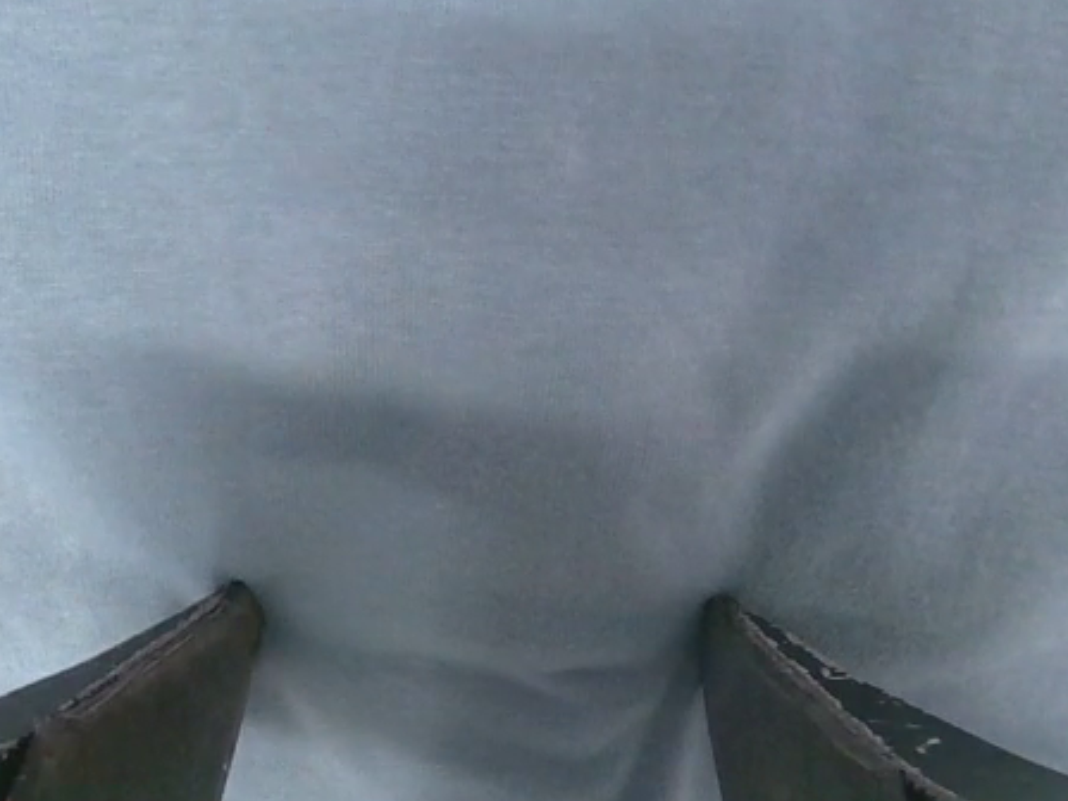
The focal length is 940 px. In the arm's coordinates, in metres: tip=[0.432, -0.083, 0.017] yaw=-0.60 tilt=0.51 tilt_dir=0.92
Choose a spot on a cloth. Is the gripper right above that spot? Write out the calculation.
Cloth: pixel (489, 294)
Where the gripper would land: (472, 609)
Error right in the picture ≈ 0.004 m
Error up in the picture ≈ 0.050 m
Picture right, in the arm's axes = (cos(yaw), sin(yaw)) = (cos(-0.60), sin(-0.60)) = (0.825, -0.565)
Picture up, in the arm's axes = (-sin(yaw), cos(yaw)) = (0.565, 0.825)
Move = error right × picture right + error up × picture up = 0.004 × (0.825, -0.565) + 0.050 × (0.565, 0.825) = (0.032, 0.039) m
New position = tip + move = (0.432, -0.083) + (0.032, 0.039) = (0.464, -0.044) m
Length of the move = √(0.032² + 0.039²) = 0.050 m
Lined up (within 0.02 m)? 0.050 ≥ 0.02, so no
